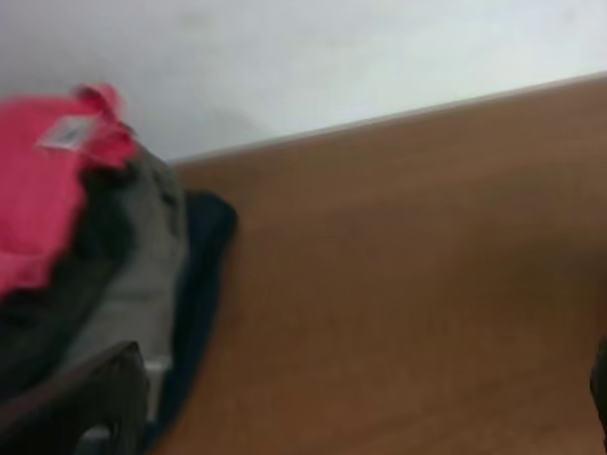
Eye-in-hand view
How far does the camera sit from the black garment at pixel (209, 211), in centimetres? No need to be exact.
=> 45
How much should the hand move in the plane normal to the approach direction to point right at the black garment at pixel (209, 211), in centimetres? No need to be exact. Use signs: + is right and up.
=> -16, -14
